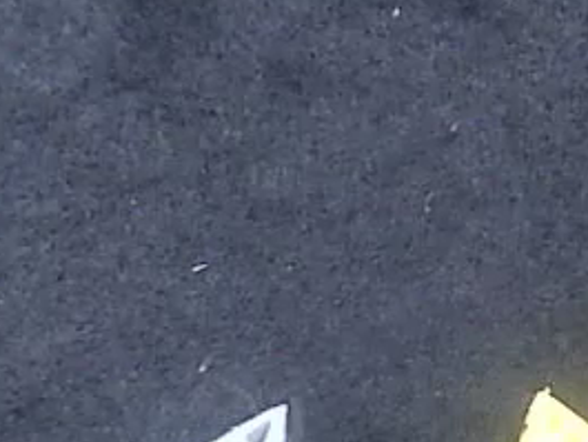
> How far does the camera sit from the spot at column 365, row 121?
Around 15.8 centimetres
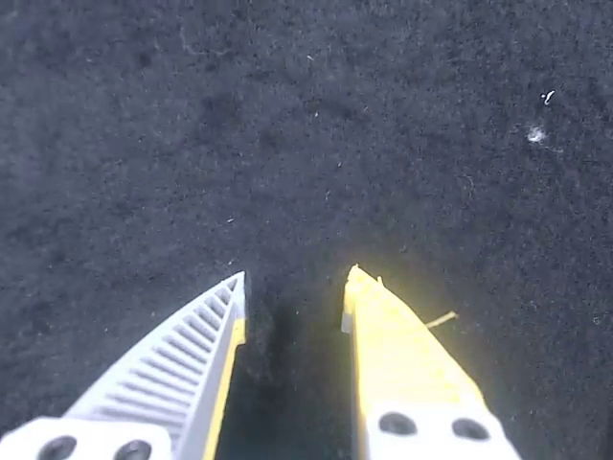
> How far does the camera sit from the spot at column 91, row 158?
Around 13.8 centimetres
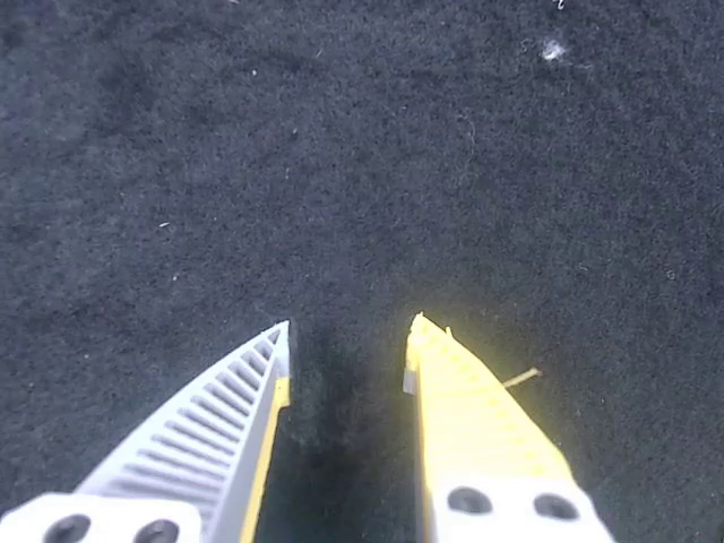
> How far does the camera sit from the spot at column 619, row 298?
Around 17.7 centimetres
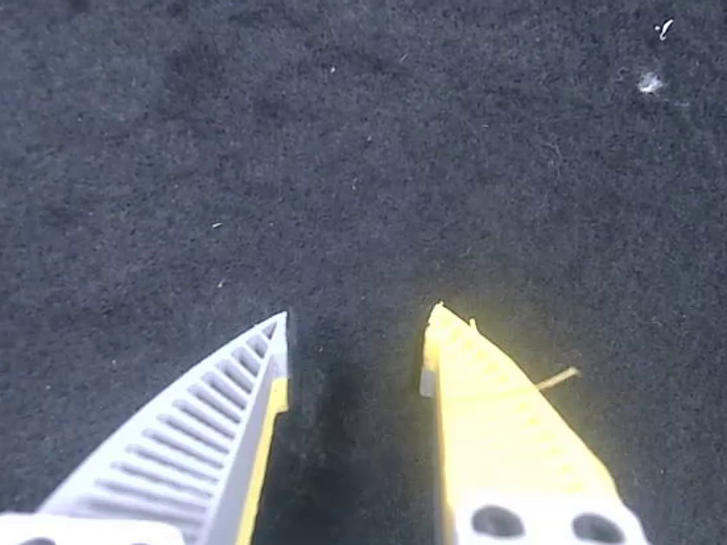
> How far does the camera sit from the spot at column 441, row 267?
Around 16.4 centimetres
